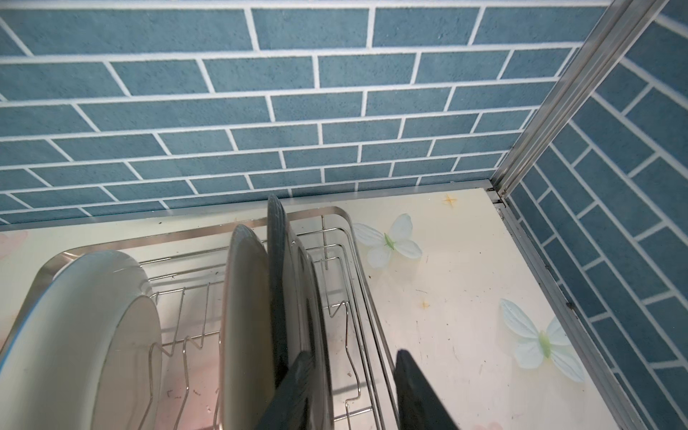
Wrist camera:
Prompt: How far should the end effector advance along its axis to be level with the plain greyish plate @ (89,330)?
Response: Roughly 4.1 centimetres ahead of the tips.

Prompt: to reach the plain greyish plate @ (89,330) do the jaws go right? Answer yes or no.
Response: No

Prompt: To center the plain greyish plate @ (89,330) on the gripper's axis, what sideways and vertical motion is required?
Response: Move the gripper 15.2 centimetres left and 2.8 centimetres down.

